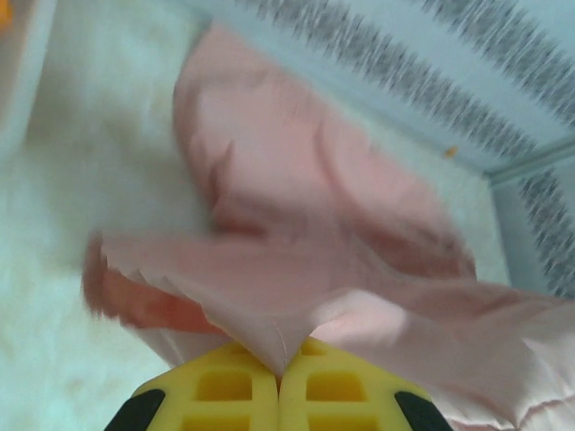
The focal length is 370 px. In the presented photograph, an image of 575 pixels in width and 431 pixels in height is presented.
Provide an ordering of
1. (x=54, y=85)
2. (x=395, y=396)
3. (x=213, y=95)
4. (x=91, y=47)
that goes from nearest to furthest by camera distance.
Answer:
1. (x=395, y=396)
2. (x=54, y=85)
3. (x=91, y=47)
4. (x=213, y=95)

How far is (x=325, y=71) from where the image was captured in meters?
0.602

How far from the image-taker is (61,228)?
0.311 meters

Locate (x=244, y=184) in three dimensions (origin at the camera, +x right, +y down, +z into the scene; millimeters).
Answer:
(-49, -35, 422)

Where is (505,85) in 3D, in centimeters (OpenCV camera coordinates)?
(37.1, -22.1, 63.7)

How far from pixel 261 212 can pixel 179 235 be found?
0.097m

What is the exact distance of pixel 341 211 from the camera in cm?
50.6

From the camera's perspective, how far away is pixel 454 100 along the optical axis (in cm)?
66.9

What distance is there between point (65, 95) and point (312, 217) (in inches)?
11.75

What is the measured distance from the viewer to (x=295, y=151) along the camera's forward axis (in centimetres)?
49.5

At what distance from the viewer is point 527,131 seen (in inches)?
29.60

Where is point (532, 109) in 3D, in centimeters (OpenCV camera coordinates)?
(45.2, -19.6, 69.0)

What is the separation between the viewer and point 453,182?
740 millimetres

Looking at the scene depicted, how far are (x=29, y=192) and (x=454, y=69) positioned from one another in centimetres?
61.2

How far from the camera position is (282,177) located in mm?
465

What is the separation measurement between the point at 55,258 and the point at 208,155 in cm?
18.3

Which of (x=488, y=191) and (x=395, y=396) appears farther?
(x=488, y=191)

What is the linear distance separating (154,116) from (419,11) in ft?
1.264

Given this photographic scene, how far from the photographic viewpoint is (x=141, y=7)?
43.5 centimetres

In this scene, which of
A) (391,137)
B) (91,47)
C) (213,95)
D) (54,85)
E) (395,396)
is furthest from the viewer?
(391,137)

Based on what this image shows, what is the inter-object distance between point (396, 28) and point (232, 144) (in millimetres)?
305

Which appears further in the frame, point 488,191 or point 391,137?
point 488,191
